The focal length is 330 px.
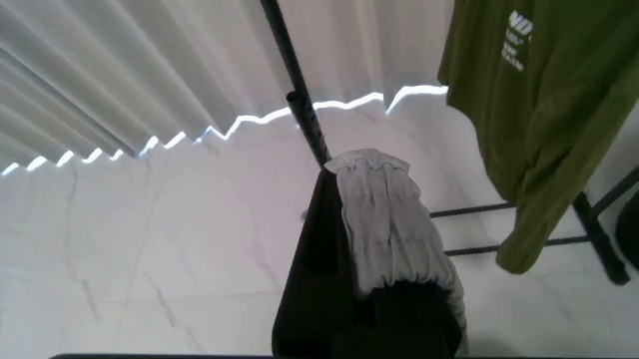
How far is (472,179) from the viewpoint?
1180mm

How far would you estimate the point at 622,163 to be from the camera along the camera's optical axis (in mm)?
1079

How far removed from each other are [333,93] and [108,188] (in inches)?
46.99

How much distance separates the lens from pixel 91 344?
1.197 meters

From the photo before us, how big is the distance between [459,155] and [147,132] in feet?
4.697

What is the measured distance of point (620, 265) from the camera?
91.3cm

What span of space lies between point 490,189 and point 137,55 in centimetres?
138.4

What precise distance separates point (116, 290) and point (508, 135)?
1.453 m

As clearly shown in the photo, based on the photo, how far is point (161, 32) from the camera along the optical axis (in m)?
1.144

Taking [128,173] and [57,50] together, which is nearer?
[57,50]

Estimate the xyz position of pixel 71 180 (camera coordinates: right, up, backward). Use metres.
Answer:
(-1.284, 0.002, -1.676)

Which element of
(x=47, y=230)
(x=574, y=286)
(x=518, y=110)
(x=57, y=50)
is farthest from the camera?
(x=47, y=230)

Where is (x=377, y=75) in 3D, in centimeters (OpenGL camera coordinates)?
(25.0, 43.9, -134.0)

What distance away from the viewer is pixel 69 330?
125.0 cm

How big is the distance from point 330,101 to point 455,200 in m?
0.702

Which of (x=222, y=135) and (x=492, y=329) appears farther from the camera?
(x=222, y=135)

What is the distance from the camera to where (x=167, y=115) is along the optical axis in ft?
4.881

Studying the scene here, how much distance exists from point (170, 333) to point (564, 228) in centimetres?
138.0

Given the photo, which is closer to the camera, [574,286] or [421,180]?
[574,286]

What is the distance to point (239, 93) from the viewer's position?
143.1 centimetres

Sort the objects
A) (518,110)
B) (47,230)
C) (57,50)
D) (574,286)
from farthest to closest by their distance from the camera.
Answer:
1. (47,230)
2. (57,50)
3. (574,286)
4. (518,110)

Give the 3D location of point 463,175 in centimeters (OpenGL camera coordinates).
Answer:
(54.0, 2.3, -119.4)

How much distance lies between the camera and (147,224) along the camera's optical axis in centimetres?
142.8
